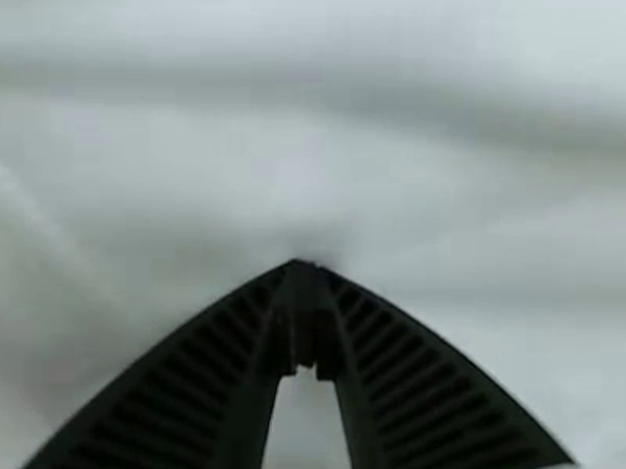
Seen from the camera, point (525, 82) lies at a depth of 128 millimeters.
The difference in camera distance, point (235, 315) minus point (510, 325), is -36 millimeters.
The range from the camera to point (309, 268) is 140 millimeters.
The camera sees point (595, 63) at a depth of 127 millimeters.
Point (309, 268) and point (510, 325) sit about 52 millimeters from each other.
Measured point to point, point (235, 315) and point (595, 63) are 80 millimeters apart.
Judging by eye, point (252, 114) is 141 millimeters from the camera.
